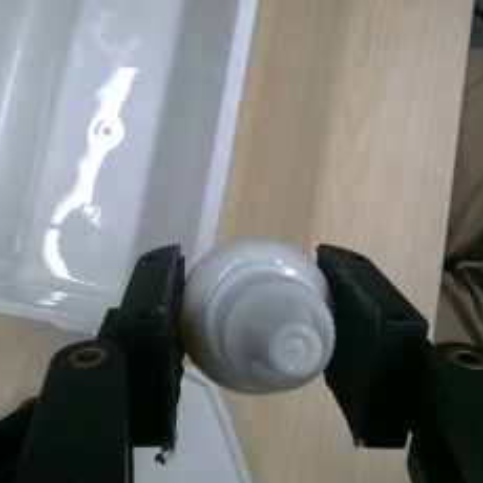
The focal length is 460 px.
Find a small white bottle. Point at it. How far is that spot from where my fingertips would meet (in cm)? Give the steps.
Where the fingertips would meet: at (248, 282), depth ≈ 11.4 cm
Small white bottle: at (259, 316), depth ≈ 8.0 cm
Forward = object depth - fingertip depth = 8.0 - 11.4 = -3.4 cm
Right of the fingertips ≈ -0.1 cm
Down from the fingertips ≈ 0.4 cm
Straight-line distance = √(forward² + right² + down²) = √((-3.4)² + (-0.1)² + 0.4²) = 3.4 cm
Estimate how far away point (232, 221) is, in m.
0.301
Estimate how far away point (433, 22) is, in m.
0.310
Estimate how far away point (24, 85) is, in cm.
31.5
